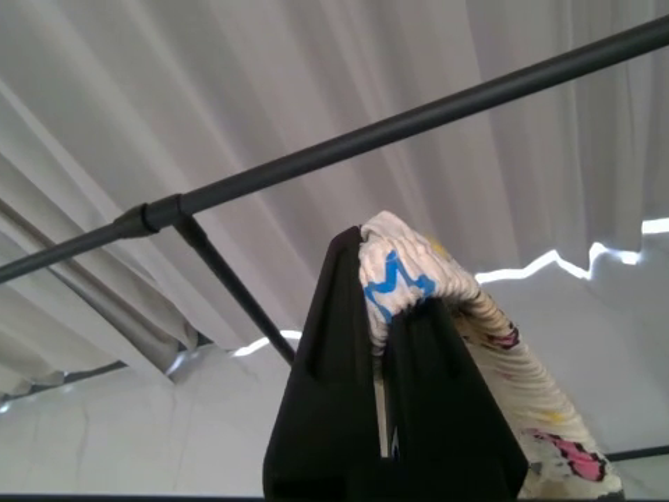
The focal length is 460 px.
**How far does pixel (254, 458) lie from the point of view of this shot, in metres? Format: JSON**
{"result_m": 1.466}

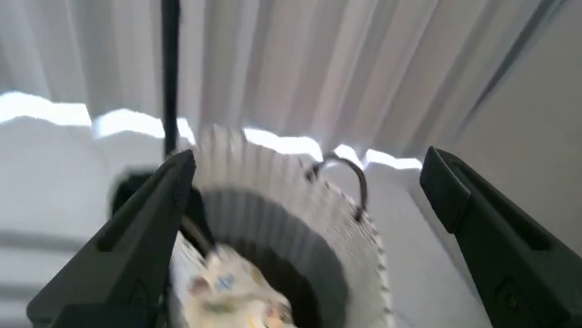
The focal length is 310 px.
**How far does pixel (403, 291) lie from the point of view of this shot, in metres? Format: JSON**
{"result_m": 0.964}

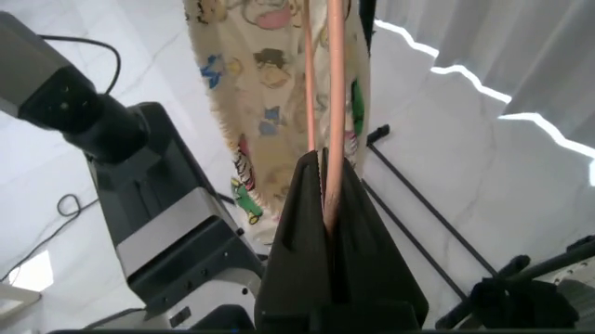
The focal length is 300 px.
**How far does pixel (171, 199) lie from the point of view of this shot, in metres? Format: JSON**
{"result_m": 0.409}

